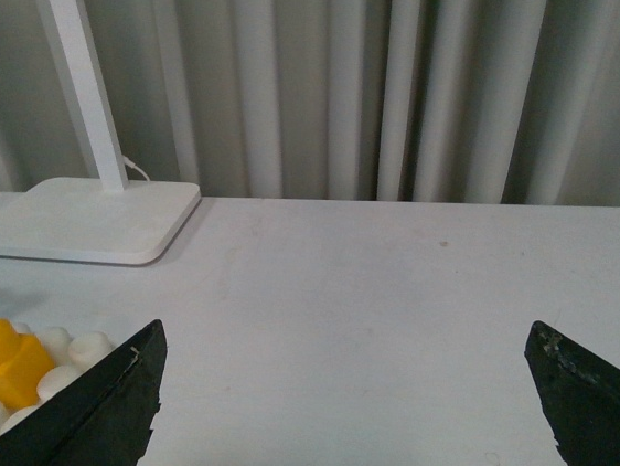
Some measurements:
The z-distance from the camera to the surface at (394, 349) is 33.1cm.
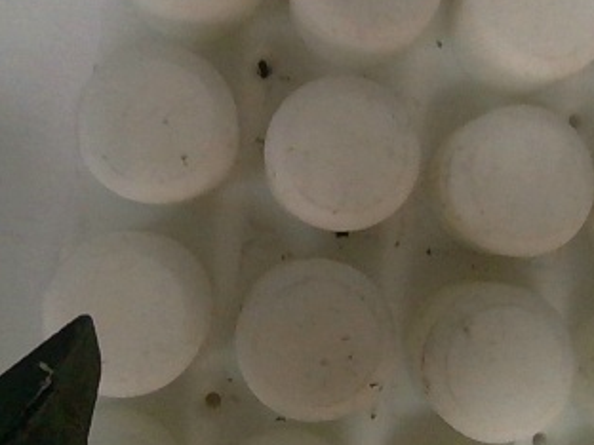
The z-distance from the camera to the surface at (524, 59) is 13.6cm.
